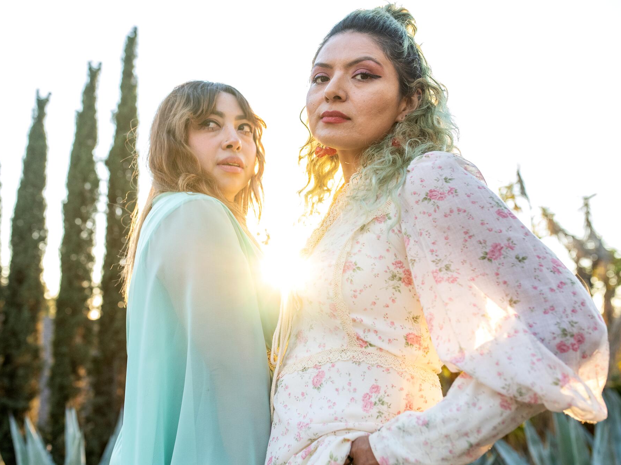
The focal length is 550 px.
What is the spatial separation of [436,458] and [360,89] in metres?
1.11

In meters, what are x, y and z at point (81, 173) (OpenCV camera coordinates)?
(-6.39, -1.64, 15.10)

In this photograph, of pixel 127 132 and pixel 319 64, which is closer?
pixel 319 64

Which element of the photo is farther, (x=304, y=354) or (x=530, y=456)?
(x=530, y=456)

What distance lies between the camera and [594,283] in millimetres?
7737

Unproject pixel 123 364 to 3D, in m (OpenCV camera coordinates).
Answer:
(-4.58, 3.25, 13.32)

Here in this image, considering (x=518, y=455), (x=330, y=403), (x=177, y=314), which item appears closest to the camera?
(x=330, y=403)

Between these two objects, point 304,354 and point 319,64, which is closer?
point 304,354

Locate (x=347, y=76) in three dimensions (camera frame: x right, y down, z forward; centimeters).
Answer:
(12, -51, 178)

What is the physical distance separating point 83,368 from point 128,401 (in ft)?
43.7

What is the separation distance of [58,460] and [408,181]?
44.2ft

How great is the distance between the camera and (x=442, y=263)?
1295 mm

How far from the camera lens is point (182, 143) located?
7.50 feet

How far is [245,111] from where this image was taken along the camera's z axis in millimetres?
2509

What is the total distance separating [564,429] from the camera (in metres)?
3.85

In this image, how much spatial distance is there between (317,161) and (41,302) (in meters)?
14.8

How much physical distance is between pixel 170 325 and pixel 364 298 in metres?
0.65

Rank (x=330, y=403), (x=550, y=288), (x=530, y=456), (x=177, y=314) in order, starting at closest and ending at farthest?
(x=550, y=288) < (x=330, y=403) < (x=177, y=314) < (x=530, y=456)

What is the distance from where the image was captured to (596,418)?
3.64 feet

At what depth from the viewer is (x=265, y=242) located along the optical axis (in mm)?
2848

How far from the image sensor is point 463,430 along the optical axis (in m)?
1.15

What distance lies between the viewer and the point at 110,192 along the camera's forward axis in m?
14.6

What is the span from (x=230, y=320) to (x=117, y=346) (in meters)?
12.8
